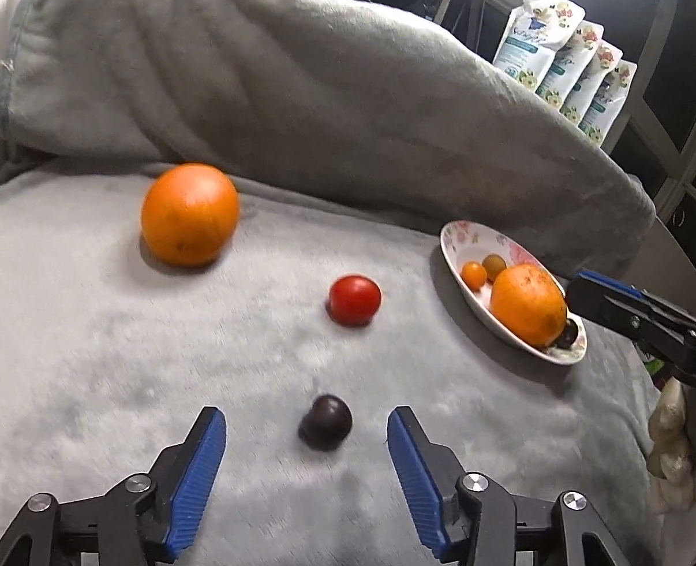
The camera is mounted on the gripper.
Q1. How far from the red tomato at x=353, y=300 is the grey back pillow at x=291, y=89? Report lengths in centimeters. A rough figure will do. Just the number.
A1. 17

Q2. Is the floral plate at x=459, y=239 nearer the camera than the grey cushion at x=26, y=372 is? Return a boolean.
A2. false

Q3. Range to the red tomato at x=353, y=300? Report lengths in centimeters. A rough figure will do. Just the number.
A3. 21

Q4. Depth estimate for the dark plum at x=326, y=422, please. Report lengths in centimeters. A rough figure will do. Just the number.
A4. 15

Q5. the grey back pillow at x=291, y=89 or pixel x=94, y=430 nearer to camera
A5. pixel x=94, y=430

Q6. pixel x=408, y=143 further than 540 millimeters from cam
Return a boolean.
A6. false

